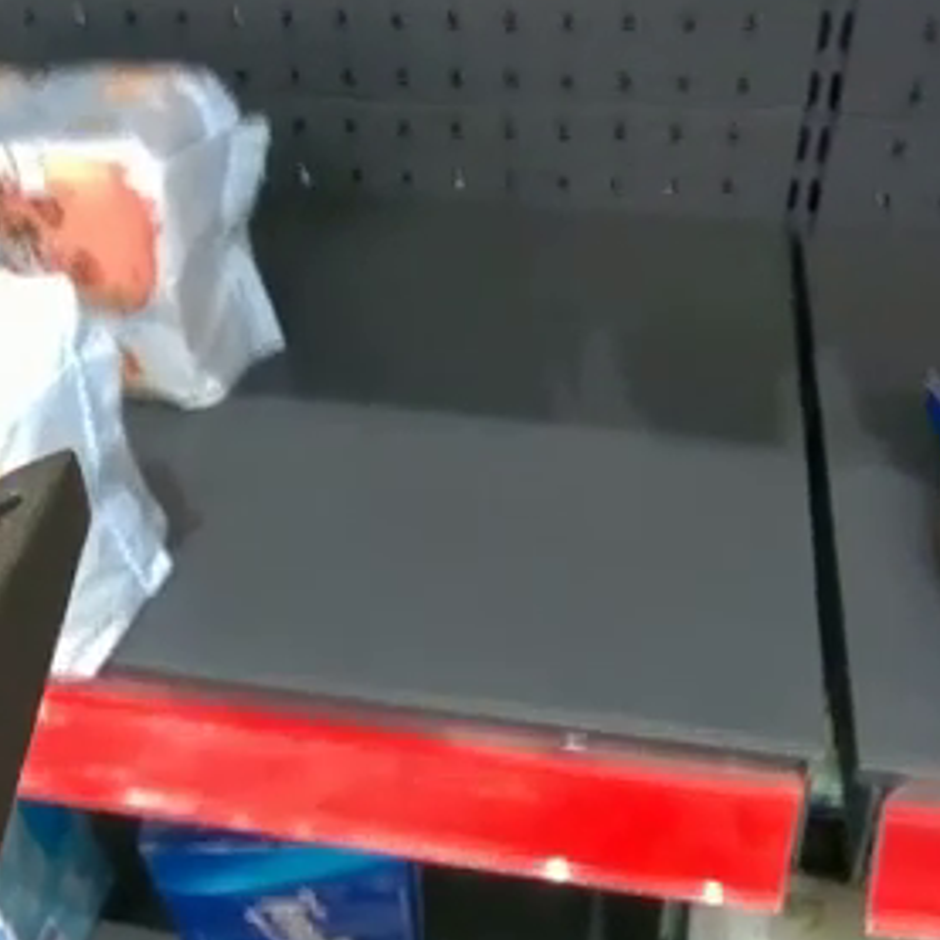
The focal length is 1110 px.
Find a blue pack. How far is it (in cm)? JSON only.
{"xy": [276, 904], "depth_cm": 59.7}
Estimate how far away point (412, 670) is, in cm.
33.1
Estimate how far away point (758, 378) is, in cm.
42.4
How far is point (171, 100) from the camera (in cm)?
37.8
